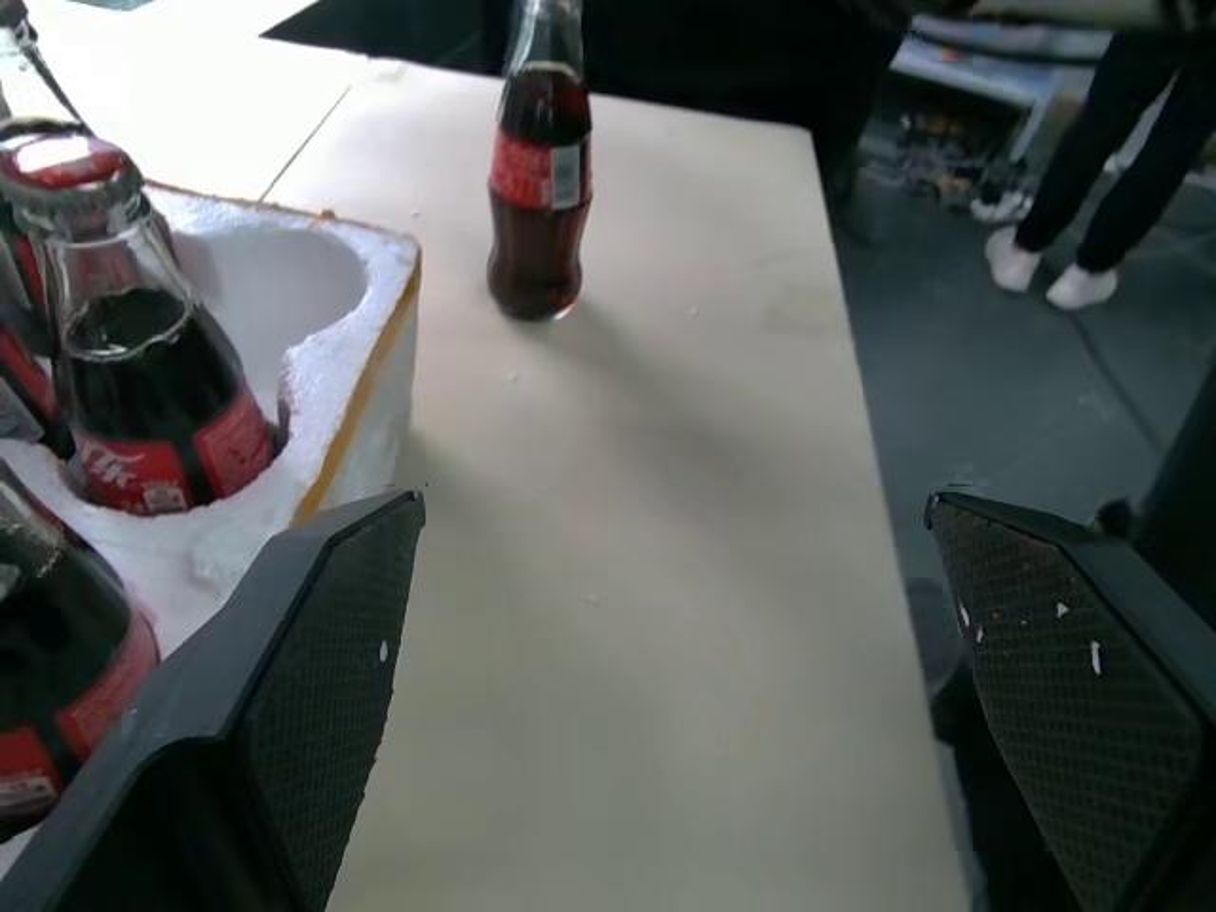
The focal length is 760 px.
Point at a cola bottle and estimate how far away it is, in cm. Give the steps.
Position in the image: (542, 143)
Opposite edges: (493, 159), (590, 161)
Size in pixels = sqrt((590 - 493)^2 + (161 - 159)^2) = 97 px
Real size: about 4.8 cm
Distance = focal length * real size / size in pixels = 760 * 4.8 / 97 = 37.6 cm
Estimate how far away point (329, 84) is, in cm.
60.0
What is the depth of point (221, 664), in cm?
6.1
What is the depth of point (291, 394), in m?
0.24
